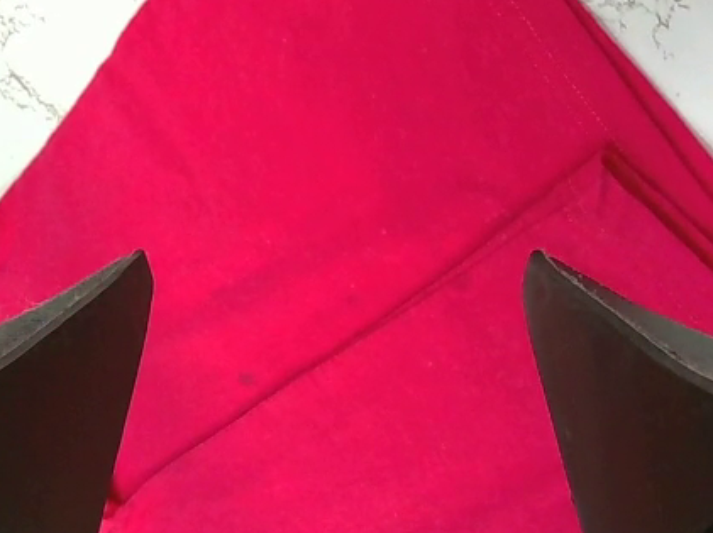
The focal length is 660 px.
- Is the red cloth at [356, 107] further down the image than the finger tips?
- No.
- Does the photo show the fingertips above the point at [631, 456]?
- Yes.
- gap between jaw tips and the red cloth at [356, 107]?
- 5.9 inches.
